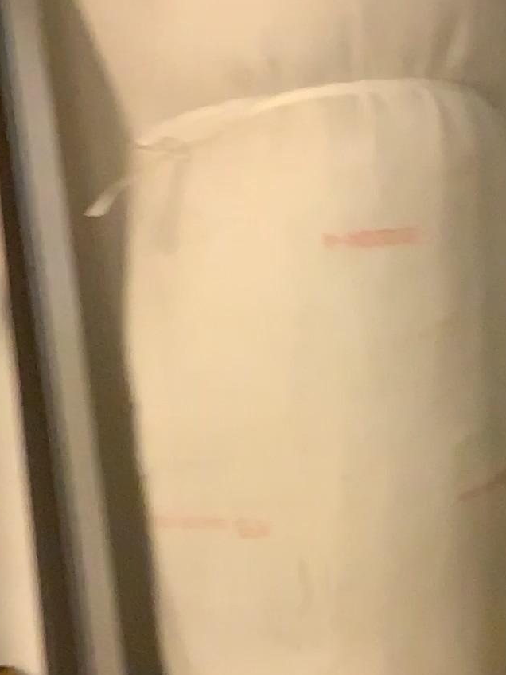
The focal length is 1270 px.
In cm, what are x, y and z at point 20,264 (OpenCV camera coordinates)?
(-37, -11, 209)

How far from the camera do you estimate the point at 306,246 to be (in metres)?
1.59

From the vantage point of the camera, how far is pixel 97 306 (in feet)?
7.24

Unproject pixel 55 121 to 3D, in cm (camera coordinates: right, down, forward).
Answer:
(-30, -33, 204)

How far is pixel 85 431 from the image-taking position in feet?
7.41

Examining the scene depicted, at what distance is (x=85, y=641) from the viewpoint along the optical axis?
2.21 meters

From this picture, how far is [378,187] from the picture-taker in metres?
1.60

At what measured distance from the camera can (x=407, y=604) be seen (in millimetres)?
1728

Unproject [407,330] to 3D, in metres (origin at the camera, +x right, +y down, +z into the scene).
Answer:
(0.20, -0.01, 1.66)

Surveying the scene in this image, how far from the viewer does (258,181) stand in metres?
1.59

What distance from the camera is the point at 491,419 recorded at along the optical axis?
1.78 metres

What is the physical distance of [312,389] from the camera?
1.63m
